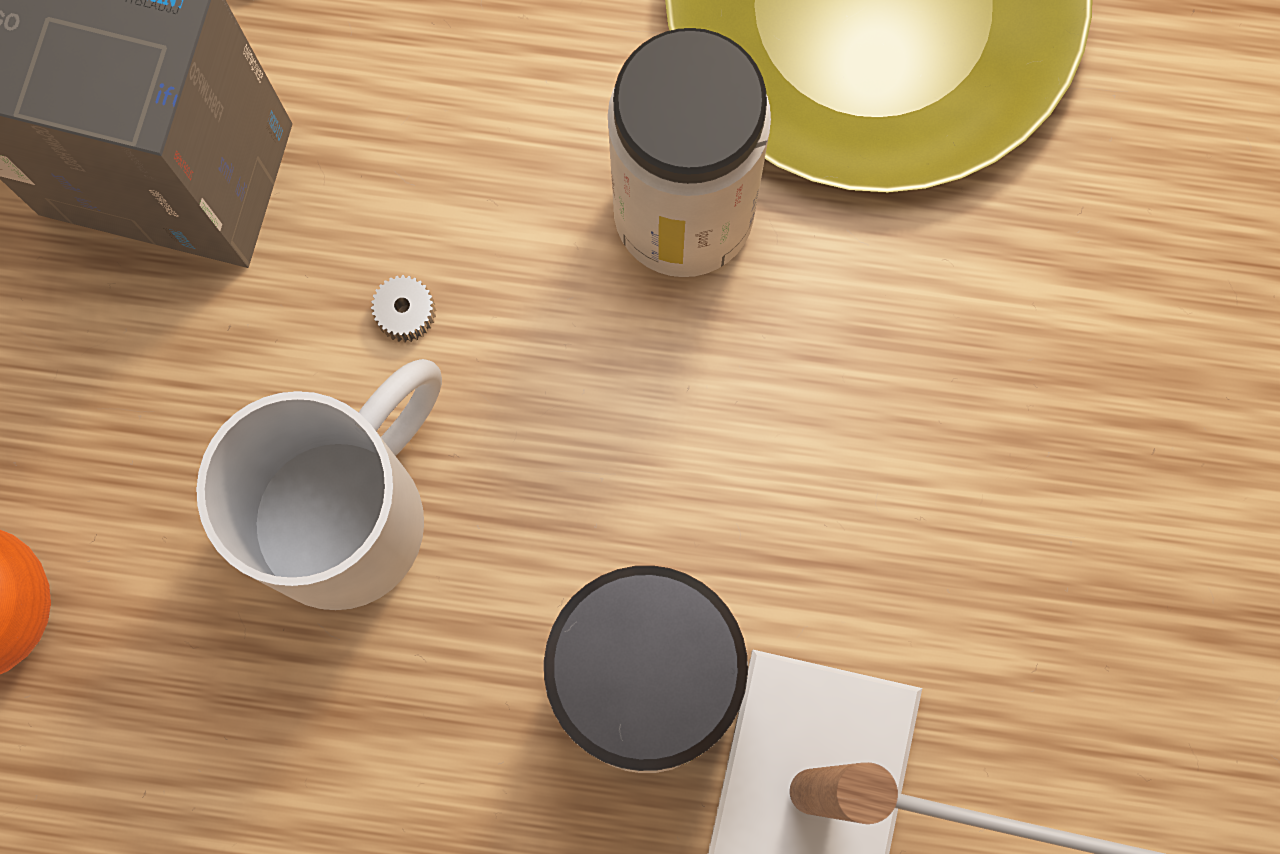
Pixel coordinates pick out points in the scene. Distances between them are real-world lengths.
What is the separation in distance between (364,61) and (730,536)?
0.265m

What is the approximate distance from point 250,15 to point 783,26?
236 millimetres

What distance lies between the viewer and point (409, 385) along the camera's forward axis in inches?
29.09

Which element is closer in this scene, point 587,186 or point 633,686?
point 633,686

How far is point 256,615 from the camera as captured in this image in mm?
806

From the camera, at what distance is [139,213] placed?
783mm

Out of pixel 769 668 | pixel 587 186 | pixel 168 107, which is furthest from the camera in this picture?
pixel 587 186

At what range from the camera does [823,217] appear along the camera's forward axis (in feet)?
2.744

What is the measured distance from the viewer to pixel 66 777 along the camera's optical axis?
794mm

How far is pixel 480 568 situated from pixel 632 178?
0.188 meters

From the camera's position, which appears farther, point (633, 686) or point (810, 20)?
point (810, 20)

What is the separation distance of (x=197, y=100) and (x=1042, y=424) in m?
0.372

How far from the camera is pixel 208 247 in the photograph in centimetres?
81.3

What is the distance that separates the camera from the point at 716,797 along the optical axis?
791 millimetres

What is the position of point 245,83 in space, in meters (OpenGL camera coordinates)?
(-0.156, 0.136, -0.762)

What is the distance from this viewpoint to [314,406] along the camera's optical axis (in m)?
0.733

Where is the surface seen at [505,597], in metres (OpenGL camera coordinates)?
(-0.056, -0.071, -0.807)
